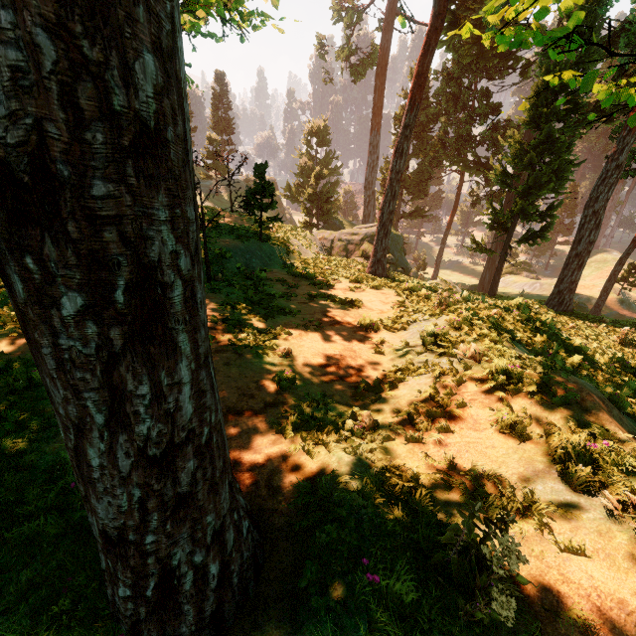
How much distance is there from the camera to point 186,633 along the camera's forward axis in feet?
7.93

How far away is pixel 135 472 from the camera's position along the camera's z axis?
1876 millimetres

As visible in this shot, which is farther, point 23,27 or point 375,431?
point 375,431

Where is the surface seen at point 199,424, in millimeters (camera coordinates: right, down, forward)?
(-763, 686, 2043)

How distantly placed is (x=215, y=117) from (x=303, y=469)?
65453 mm

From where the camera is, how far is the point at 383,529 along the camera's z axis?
301 cm

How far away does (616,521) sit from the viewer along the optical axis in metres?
3.17

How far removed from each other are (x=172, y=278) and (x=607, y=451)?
16.4 feet

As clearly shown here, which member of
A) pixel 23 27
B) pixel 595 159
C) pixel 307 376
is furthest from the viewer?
pixel 595 159

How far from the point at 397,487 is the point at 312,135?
152 feet

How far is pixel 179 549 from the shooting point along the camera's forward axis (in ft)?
7.22

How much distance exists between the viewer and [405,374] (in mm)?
6359

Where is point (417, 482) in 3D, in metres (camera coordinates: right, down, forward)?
(1.20, 1.98, 3.83)

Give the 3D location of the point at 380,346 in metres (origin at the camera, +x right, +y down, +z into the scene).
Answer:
(1.57, 0.71, 8.02)

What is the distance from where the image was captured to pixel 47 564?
2988 millimetres

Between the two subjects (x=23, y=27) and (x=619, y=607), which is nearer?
(x=23, y=27)

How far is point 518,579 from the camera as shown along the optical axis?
2.08 metres

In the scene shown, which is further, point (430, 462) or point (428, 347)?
point (428, 347)

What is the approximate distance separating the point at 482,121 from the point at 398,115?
32.0 ft

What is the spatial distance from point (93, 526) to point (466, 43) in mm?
41494

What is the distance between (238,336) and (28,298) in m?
6.23

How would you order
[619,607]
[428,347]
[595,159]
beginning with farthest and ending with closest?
[595,159] → [428,347] → [619,607]

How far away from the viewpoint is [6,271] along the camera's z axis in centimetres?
141
